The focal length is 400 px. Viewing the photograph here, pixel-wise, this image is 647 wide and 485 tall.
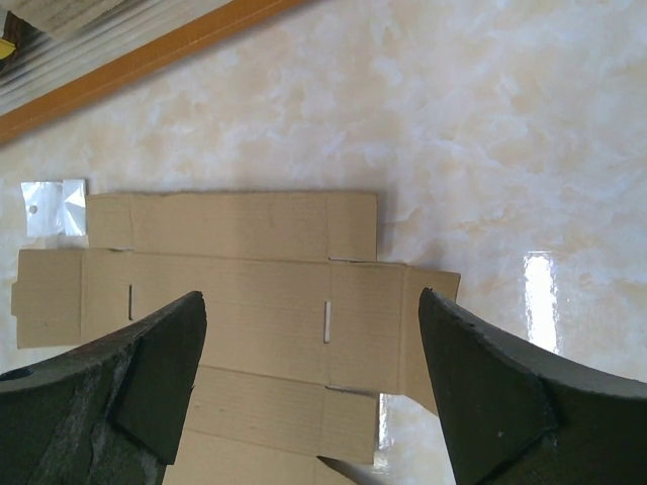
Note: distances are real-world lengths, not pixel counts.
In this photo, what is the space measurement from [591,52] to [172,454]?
11.78 inches

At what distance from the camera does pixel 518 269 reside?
24.8 cm

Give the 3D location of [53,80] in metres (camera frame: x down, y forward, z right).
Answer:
(-0.153, 0.361, -0.249)

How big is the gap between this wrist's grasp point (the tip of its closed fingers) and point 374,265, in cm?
13.2

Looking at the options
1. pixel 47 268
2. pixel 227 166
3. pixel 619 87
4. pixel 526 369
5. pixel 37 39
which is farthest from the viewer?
pixel 37 39

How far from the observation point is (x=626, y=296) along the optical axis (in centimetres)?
23.0

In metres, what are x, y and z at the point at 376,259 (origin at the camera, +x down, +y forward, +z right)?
(0.009, 0.275, 0.037)

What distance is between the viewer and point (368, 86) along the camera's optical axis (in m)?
0.279

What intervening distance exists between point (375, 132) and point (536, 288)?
0.146 meters

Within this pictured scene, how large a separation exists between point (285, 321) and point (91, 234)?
0.195 m

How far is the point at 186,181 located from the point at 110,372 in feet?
0.872

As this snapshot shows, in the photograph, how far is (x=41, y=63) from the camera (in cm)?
36.6

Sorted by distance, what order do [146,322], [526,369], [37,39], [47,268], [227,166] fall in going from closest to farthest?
[526,369], [146,322], [227,166], [47,268], [37,39]

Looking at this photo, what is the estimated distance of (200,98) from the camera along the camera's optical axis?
0.321 metres

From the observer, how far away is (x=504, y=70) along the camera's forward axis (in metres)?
0.252

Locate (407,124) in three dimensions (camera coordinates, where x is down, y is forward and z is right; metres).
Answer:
(-0.083, 0.270, 0.058)

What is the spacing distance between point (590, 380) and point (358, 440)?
233 millimetres

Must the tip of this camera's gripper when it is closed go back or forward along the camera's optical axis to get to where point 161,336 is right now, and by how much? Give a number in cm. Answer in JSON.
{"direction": "back", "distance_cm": 4.5}

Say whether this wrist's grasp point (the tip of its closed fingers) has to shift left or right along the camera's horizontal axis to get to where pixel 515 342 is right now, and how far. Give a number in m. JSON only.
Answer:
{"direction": "right", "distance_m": 0.051}

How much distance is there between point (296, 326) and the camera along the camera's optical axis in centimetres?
29.2

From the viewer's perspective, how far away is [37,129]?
376 mm

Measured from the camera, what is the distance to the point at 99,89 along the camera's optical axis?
0.327 meters

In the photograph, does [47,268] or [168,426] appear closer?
[168,426]

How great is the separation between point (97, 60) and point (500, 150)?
0.340 m

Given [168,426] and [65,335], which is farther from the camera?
[65,335]

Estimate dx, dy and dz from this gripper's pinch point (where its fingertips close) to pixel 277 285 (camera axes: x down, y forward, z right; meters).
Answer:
(0.010, 0.148, -0.031)

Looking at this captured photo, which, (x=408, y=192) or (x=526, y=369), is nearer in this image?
(x=526, y=369)
